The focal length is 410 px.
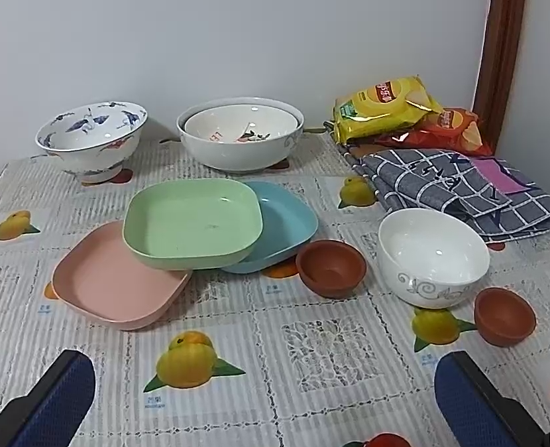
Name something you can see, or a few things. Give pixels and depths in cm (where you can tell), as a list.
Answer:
- large white bowl (241, 142)
- pink plate (117, 285): 40.8 cm
- blue-patterned bowl (92, 139)
- green plate (193, 223): 45.3 cm
- blue plate (283, 225): 50.1 cm
- checked cloth (462, 192)

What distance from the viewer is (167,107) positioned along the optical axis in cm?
68.8

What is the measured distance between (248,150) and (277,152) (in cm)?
4.5

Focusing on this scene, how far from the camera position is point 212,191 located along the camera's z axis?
18.61 inches

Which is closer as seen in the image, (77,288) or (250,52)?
(77,288)

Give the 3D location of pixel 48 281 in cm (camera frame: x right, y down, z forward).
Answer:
(-25.9, 6.5, 41.2)

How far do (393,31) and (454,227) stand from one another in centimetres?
45.0

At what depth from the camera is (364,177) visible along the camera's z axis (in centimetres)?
59.0

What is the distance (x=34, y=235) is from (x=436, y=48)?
30.79 inches

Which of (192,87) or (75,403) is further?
(192,87)

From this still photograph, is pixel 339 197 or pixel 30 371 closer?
pixel 30 371

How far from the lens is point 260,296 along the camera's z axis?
41.3 cm

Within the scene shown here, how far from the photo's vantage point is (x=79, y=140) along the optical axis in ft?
2.062

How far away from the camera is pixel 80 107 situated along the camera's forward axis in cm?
63.0

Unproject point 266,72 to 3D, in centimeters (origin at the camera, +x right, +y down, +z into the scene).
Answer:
(-1.5, -26.8, 69.3)

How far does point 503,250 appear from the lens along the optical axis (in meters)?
0.482

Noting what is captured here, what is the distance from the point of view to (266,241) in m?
0.477

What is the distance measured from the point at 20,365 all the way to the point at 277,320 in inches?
10.20
